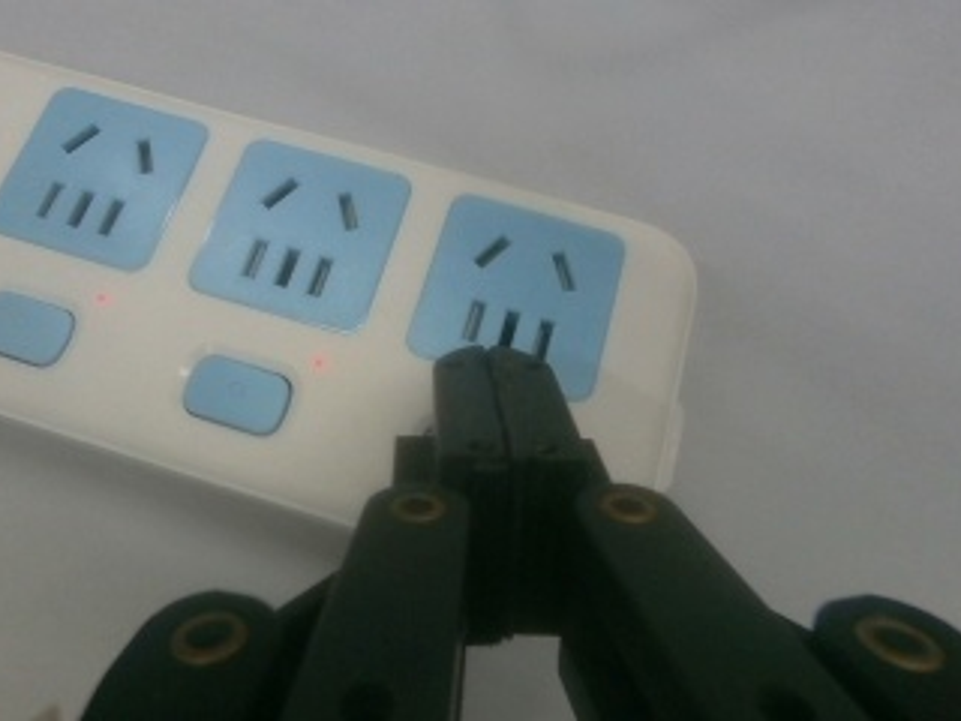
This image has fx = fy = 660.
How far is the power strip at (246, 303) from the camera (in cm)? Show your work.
Actual size ≈ 6.9 cm
Edge pixels: (200, 476), (293, 130)
Size in the image = √((293 − 200)² + (476 − 130)²) = 358 px
Depth = focal length × actual size ÷ size in the image = 660 × 6.9 ÷ 358 = 12.7 cm
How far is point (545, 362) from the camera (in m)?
0.116
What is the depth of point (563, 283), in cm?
12.1
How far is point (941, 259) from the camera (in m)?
0.158
